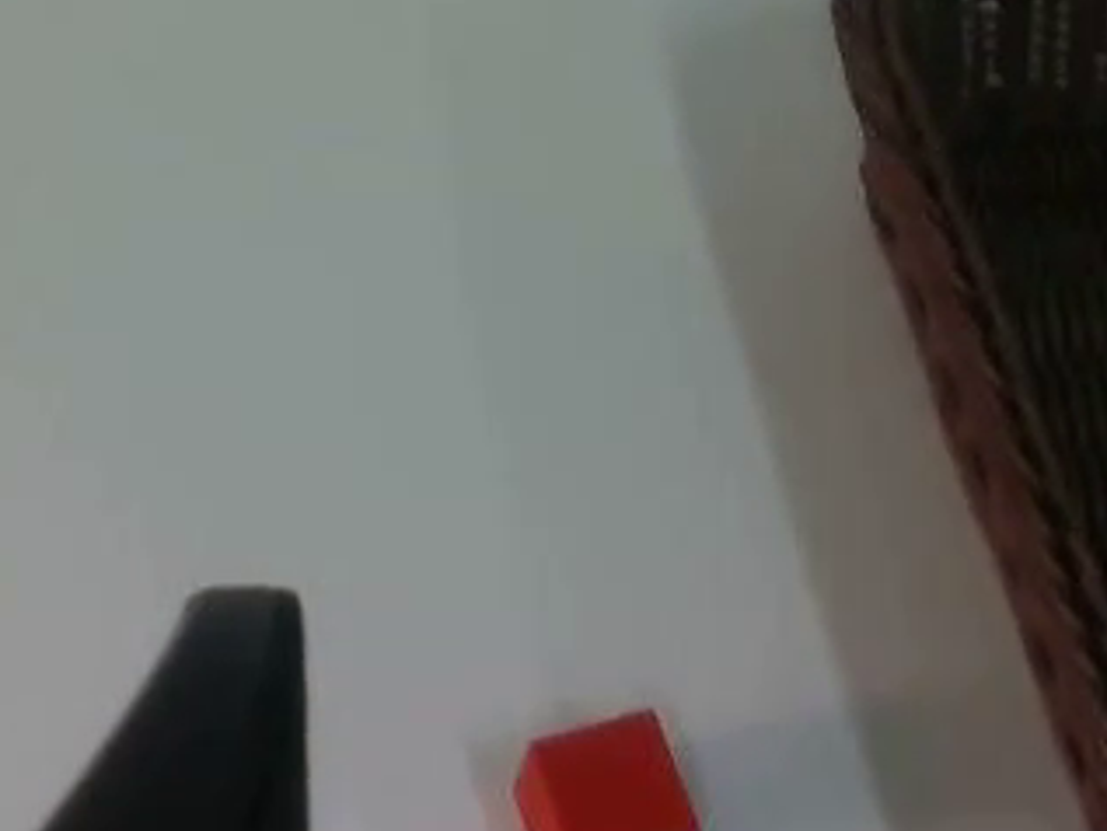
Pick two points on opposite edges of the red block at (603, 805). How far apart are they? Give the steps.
Real size ≈ 3.5 cm
Edge pixels: (525, 829), (679, 782)
Size in the image = √((679 - 525)² + (829 - 782)²) = 161 px
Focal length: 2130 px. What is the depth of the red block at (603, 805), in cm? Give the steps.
Depth = focal length × real size / size in the image = 2130 × 3.5 / 161 = 46.3 cm
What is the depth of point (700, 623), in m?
0.51
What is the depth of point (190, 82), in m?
0.59
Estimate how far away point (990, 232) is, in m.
0.57
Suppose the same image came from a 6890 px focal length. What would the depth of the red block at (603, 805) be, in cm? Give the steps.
Depth = focal length × real size / size in the image = 6890 × 3.5 / 161 = 149.8 cm
